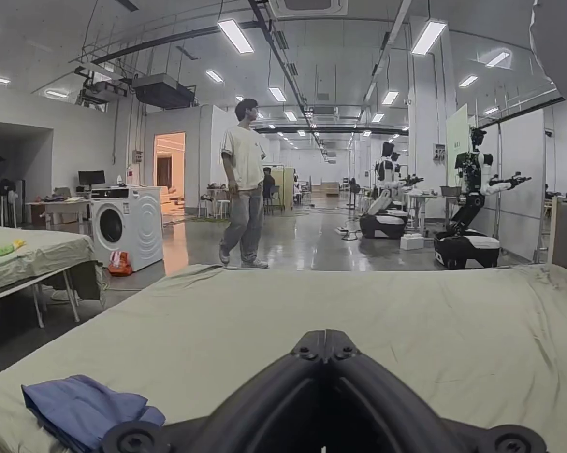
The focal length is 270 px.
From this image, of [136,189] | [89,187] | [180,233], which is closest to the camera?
[136,189]

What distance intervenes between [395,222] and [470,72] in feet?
22.10

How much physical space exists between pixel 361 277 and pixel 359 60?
8304 millimetres

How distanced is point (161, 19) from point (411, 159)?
7.28m

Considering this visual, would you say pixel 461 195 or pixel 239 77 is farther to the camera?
pixel 239 77

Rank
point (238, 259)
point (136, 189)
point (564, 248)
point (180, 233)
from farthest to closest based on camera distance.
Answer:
point (180, 233) → point (238, 259) → point (136, 189) → point (564, 248)

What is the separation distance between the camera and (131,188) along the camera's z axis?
2452 mm

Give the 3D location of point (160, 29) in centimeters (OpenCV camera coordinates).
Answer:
(-349.5, -511.1, 564.6)

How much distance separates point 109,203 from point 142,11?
5.79 metres

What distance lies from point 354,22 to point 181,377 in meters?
7.74

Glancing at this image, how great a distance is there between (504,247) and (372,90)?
22.252ft

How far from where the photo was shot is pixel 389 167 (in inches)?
156.78

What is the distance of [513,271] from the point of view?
39.59 inches

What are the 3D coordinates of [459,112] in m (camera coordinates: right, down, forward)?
(2.661, -1.774, 3.380)

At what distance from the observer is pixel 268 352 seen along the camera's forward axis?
0.61 meters

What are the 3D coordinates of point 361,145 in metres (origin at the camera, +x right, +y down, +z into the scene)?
(2.324, -2.453, 7.796)

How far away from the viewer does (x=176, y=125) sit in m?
7.24

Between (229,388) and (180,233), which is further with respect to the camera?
(180,233)

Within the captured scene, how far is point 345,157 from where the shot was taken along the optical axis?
7.98 m

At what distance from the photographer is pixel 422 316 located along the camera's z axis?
0.73 meters

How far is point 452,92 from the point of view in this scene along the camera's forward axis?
17.155 ft

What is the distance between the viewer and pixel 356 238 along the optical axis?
4286 millimetres

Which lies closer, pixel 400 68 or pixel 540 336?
pixel 540 336
